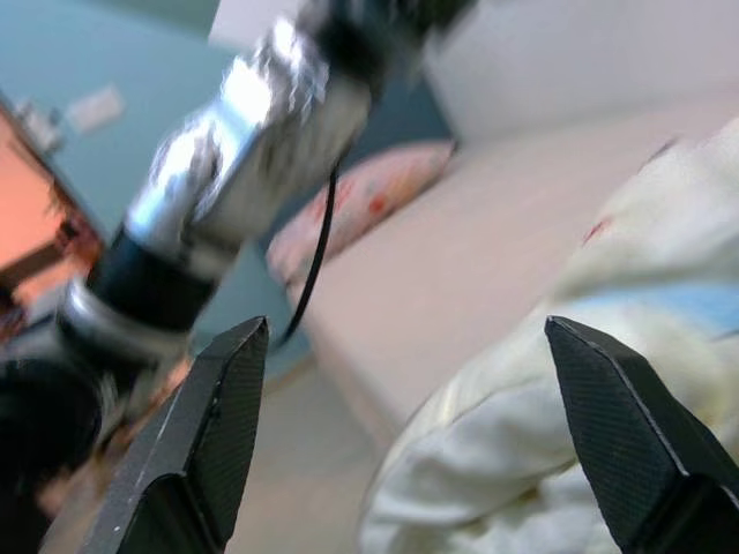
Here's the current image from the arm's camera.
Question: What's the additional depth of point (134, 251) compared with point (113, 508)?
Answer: 18 cm.

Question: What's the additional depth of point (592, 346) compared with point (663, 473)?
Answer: 2 cm.

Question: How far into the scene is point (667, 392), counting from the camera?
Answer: 8 cm.

